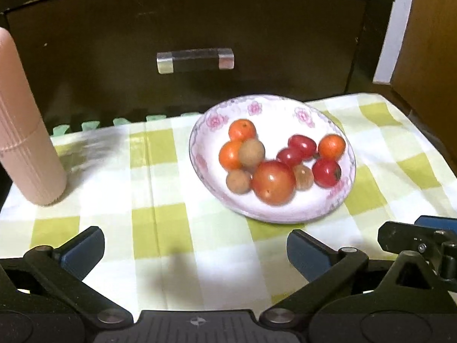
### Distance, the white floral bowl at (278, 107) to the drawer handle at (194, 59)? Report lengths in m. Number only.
0.125

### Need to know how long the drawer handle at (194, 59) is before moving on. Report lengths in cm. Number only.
9.1

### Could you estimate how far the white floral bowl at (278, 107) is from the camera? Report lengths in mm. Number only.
356

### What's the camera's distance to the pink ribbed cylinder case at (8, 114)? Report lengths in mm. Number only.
198

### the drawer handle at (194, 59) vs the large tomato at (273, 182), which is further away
drawer handle

